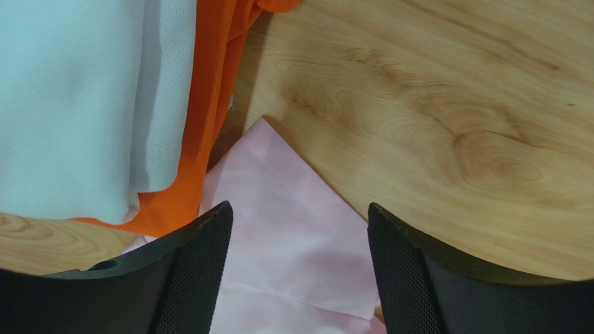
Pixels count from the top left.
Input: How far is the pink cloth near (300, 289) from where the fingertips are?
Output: 11.2 centimetres
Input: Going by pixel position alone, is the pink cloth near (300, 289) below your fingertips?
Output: yes
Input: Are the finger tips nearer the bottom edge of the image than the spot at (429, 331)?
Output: no
